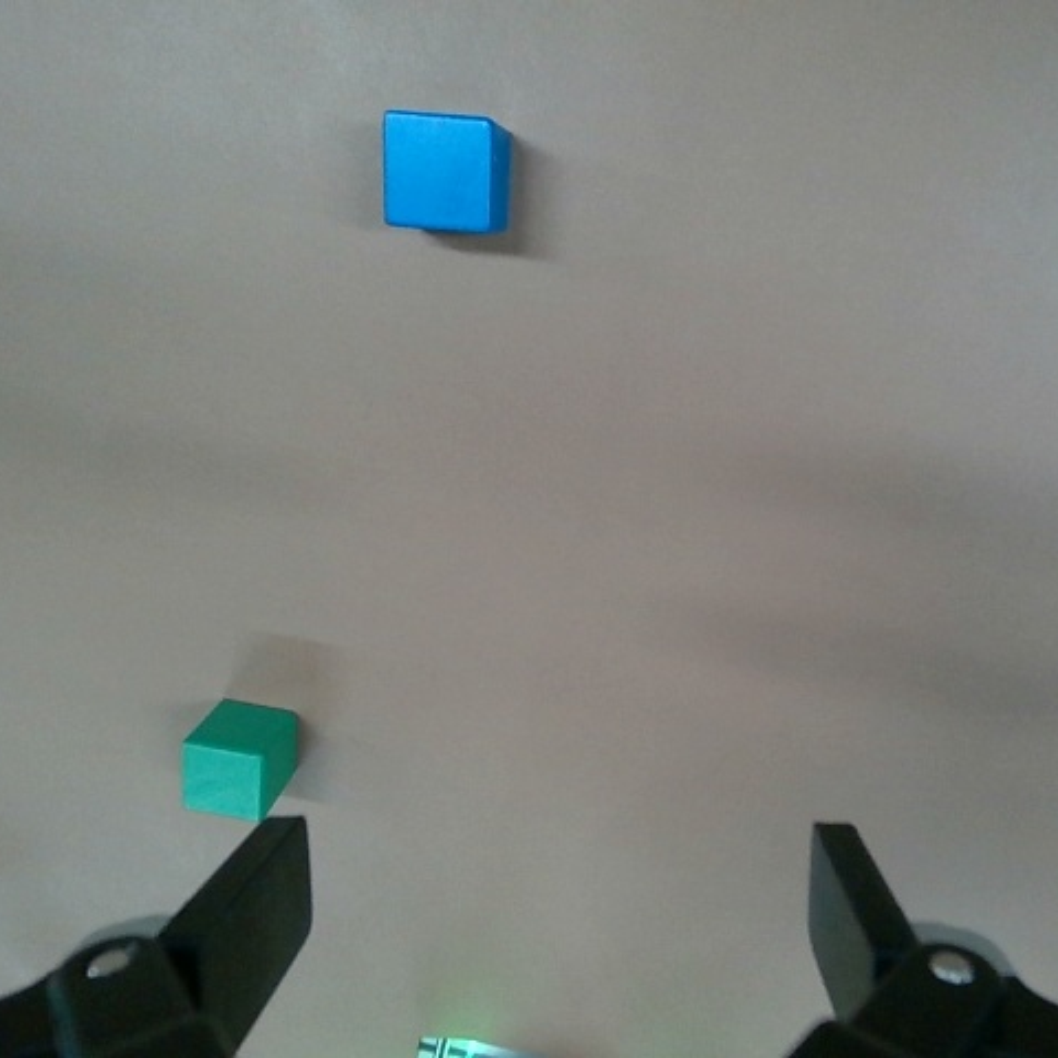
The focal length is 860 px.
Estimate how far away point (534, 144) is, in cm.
42.0
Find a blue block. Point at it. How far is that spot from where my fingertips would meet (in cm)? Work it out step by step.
Where the fingertips would meet: pixel (568, 843), depth ~ 16.4 cm
Blue block: pixel (446, 159), depth ~ 38.3 cm
Ahead = object depth - fingertip depth = 38.3 - 16.4 = 21.9 cm
Right of the fingertips ~ -7.0 cm
Down from the fingertips ~ -22.8 cm
Total distance = sqrt(ahead**2 + right**2 + down**2) = sqrt(21.9**2 + (-7.0)**2 + (-22.8)**2) = 32.4 cm
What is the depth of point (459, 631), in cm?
51.8
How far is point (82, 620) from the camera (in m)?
0.526
